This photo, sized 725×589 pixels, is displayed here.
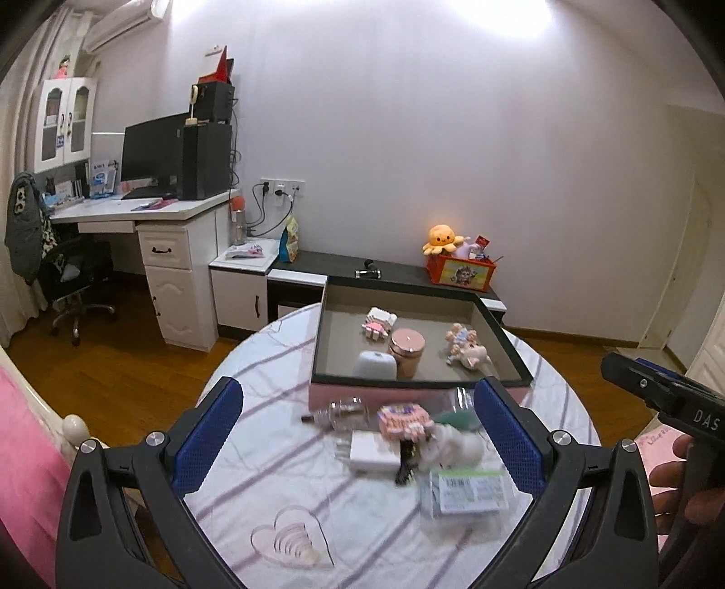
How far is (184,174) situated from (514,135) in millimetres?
1676

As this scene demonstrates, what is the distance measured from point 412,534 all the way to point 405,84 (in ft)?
5.16

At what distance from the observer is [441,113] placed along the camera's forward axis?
1.14m

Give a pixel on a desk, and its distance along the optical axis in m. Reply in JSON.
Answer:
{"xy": [150, 218], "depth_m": 0.904}

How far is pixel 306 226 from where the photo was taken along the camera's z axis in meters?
1.47

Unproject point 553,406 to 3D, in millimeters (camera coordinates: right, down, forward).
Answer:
(297, 163, 317)

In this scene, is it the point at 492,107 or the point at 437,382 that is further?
the point at 492,107

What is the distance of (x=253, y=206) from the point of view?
1.40m

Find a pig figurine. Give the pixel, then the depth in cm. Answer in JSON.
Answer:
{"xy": [471, 354], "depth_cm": 36.5}

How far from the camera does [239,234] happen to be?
1.36m

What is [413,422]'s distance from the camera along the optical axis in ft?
0.81

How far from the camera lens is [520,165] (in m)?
1.23

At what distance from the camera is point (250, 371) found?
327 mm

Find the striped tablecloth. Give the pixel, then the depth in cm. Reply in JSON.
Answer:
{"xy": [281, 363], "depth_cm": 35.0}

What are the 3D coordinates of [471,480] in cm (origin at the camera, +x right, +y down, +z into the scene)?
(10.7, 16.9, 20.1)

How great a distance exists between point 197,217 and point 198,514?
1132mm

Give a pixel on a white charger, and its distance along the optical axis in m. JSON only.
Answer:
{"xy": [374, 451], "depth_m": 0.239}

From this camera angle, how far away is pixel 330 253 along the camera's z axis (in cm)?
152.9

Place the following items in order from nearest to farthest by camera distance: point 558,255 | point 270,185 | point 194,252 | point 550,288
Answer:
point 194,252
point 270,185
point 558,255
point 550,288

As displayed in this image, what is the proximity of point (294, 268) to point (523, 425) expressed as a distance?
4.273 ft

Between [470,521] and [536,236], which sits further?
[536,236]

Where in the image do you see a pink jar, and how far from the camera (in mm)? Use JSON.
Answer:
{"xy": [407, 349], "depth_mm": 330}

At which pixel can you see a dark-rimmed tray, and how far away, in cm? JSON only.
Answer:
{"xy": [503, 338], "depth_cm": 37.7}
